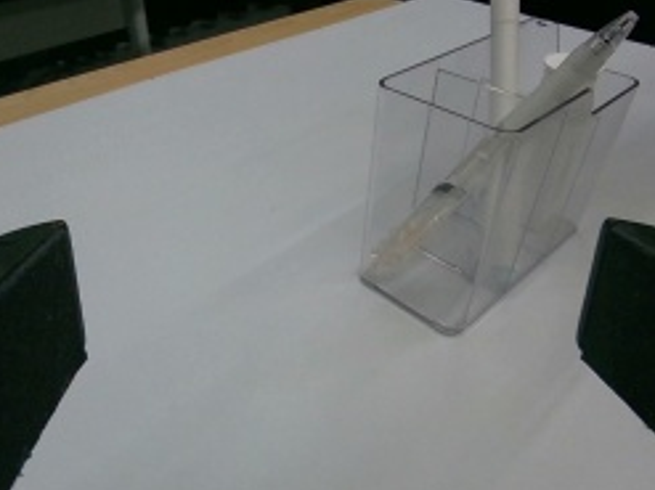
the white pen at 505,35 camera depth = 27.5 cm
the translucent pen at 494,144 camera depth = 20.5 cm
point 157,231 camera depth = 32.0 cm
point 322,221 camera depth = 33.4 cm
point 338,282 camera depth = 29.2 cm
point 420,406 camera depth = 23.3 cm
